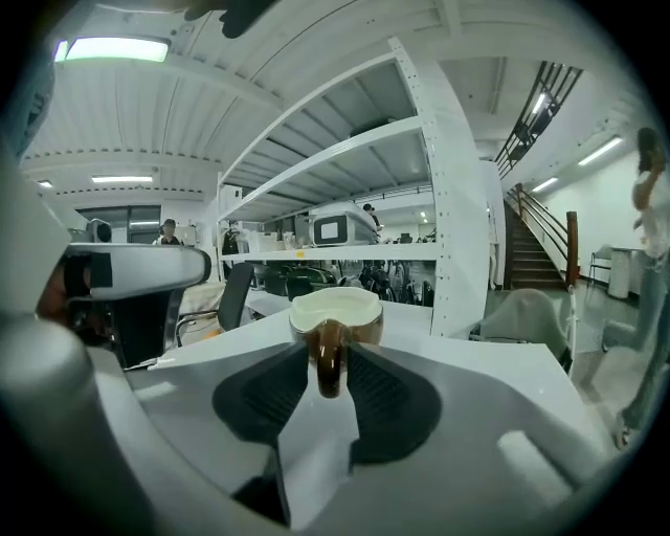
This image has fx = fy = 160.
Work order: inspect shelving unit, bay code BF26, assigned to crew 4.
Depth reading at the handle near x=327, y=367? Roughly is fine. 10 centimetres
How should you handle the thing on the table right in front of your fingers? Grip it gently by its handle and keep it upright so nothing spills and it doesn't chip.
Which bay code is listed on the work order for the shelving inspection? The bay code listed is BF26.
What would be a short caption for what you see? Robot gripper facing a mug
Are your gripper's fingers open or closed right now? Open
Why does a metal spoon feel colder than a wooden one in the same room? Metal conducts heat away from the skin faster than wood does, so it feels colder at the same temperature.
